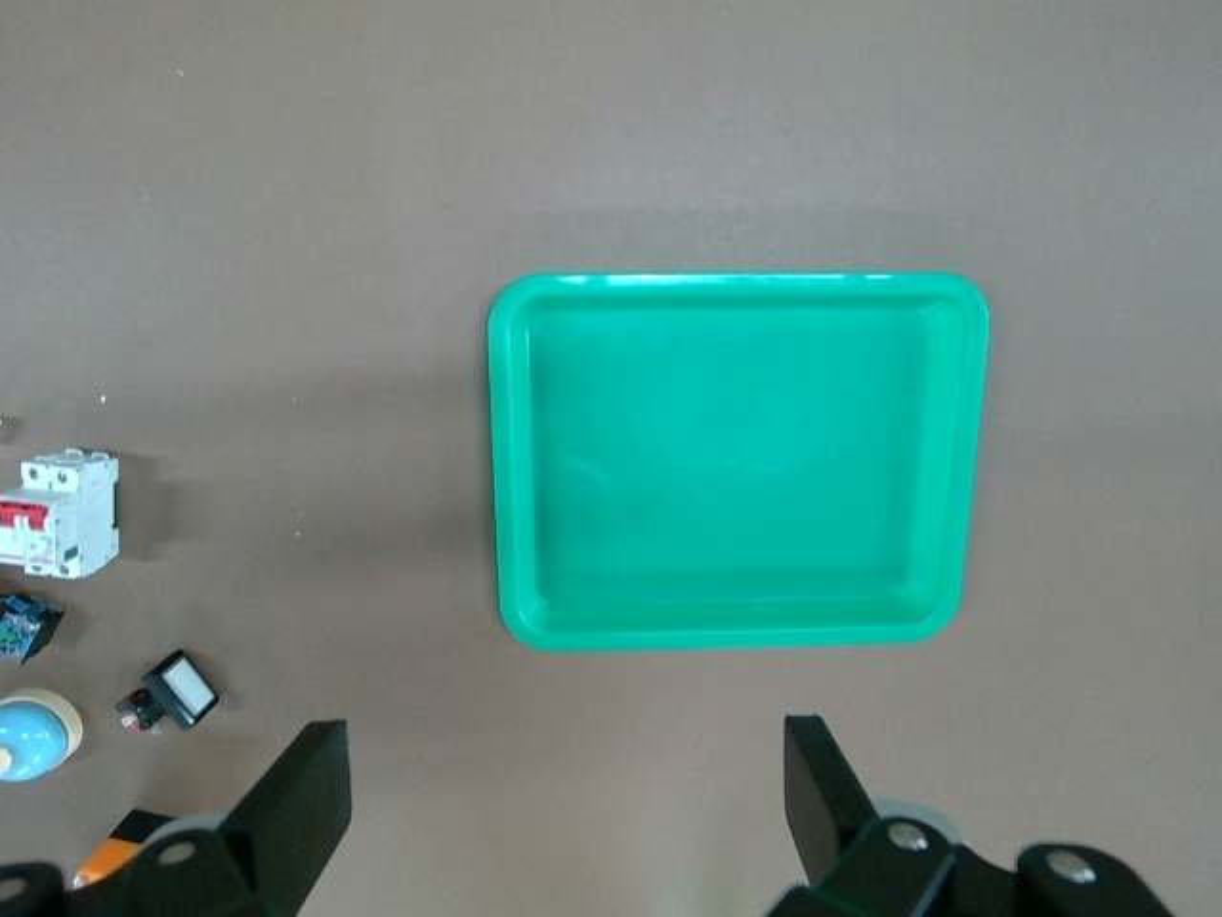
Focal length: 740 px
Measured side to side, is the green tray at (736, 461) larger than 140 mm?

yes

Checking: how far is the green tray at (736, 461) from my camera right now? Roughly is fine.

The green tray at (736, 461) is at a depth of 53 cm.

